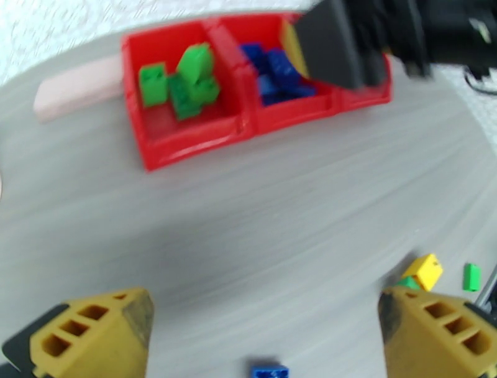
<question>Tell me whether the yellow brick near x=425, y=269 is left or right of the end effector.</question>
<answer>right</answer>
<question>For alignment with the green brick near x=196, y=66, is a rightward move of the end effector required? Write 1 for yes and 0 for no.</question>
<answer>0</answer>
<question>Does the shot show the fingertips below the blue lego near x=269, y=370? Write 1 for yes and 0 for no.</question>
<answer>0</answer>
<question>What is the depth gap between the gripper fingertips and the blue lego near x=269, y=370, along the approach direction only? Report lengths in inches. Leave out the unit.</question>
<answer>1.0</answer>
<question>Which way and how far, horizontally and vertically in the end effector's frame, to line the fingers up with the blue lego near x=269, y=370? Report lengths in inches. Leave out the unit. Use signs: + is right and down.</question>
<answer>[0.3, 5.6]</answer>
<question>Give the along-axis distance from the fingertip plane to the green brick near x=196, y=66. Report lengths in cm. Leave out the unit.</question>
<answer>23.1</answer>
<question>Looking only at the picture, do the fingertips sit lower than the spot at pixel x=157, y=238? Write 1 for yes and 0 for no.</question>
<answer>1</answer>
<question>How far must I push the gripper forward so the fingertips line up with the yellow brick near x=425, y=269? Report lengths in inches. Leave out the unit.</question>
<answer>4.1</answer>
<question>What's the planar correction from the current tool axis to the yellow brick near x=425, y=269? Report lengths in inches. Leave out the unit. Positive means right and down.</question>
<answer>[7.3, 4.4]</answer>
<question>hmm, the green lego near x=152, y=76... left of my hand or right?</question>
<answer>left</answer>
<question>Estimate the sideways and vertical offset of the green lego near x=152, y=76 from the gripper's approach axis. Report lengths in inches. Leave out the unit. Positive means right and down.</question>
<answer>[-5.2, -2.8]</answer>
